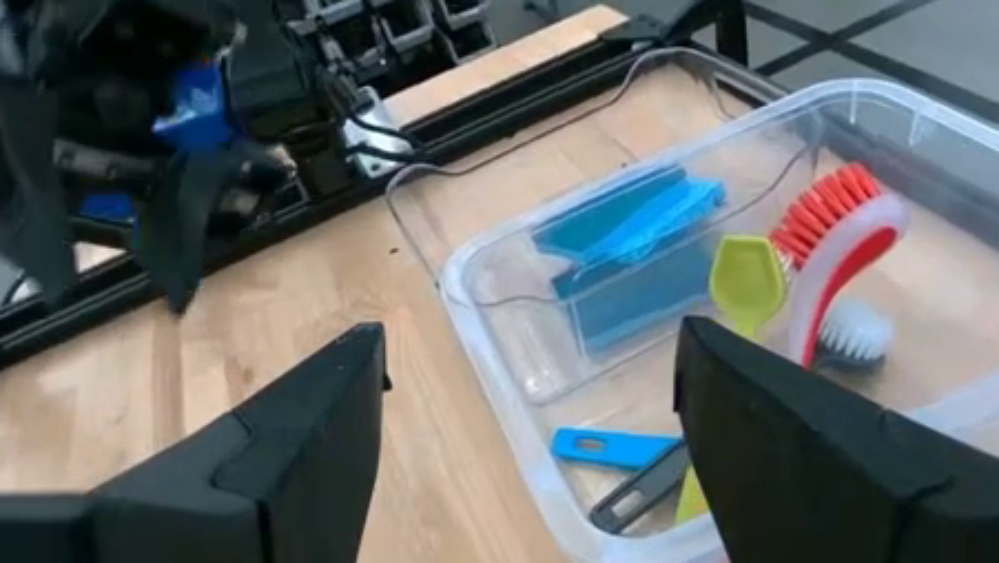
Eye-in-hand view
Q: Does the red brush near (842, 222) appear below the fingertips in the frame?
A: No.
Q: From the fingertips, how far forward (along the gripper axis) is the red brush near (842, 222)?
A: About 10.1 in.
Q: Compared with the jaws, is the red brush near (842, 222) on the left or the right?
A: Right.
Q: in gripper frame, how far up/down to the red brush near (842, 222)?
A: Down by 2.9 in.
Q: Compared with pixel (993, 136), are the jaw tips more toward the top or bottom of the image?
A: Bottom.
